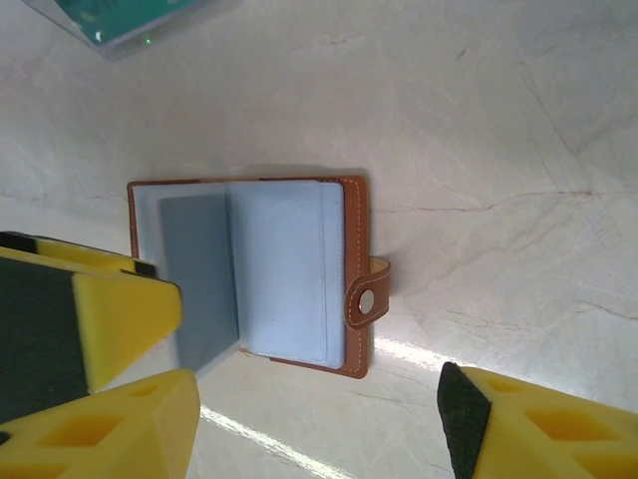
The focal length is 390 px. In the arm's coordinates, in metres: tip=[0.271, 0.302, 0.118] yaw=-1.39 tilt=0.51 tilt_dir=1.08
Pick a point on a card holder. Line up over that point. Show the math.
Card holder: at (375, 273)
Where the gripper would land: (408, 282)
Offset right in the image ≈ -0.007 m
Offset up in the image ≈ 0.010 m
Image right, in the arm's axes = (cos(yaw), sin(yaw)) = (cos(-1.39), sin(-1.39)) = (0.180, -0.984)
Image up, in the arm's axes = (-sin(yaw), cos(yaw)) = (0.984, 0.180)
Move = offset right × image right + offset up × image up = -0.007 × (0.180, -0.984) + 0.010 × (0.984, 0.180) = (0.009, 0.009) m
Goal = tip + move = (0.271, 0.302) + (0.009, 0.009) = (0.280, 0.311) m
Length of the move = √(0.009² + 0.009²) = 0.013 m
Lined up already (within 0.02 m)? 0.013 < 0.02, so yes
